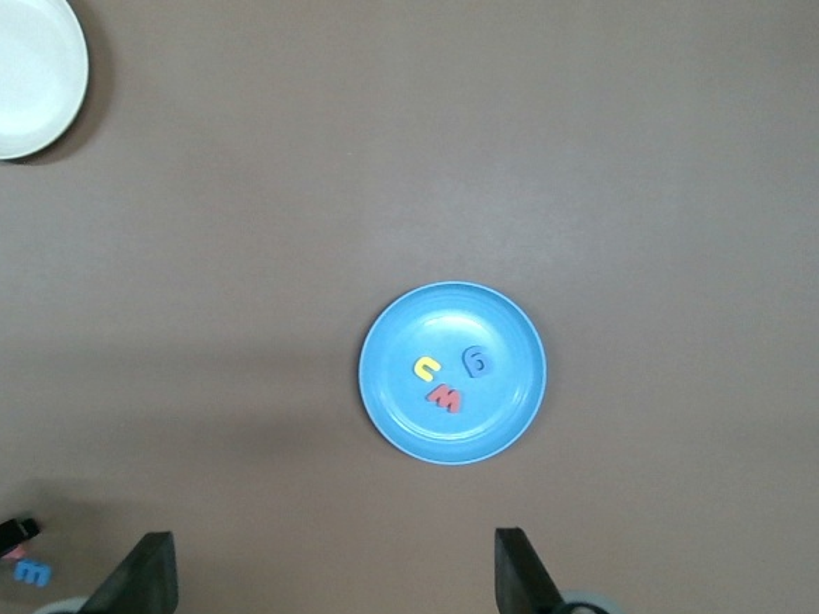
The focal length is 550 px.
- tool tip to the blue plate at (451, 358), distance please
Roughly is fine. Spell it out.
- seventeen inches
